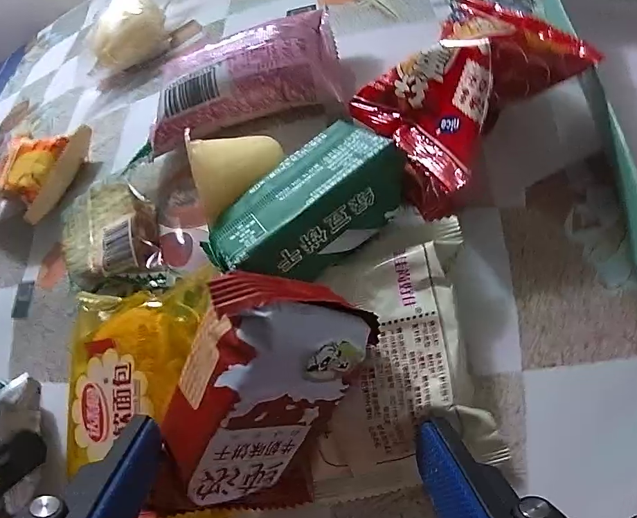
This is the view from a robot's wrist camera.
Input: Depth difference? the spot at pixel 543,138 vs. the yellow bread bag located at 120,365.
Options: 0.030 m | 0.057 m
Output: 0.030 m
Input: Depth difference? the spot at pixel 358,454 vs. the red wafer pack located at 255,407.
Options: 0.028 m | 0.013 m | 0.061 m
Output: 0.028 m
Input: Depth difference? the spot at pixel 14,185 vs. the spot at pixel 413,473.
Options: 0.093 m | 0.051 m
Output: 0.093 m
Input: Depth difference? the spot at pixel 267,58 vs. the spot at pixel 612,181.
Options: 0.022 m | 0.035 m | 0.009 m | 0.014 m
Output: 0.035 m
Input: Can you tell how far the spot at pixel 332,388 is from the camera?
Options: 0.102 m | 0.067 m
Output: 0.102 m
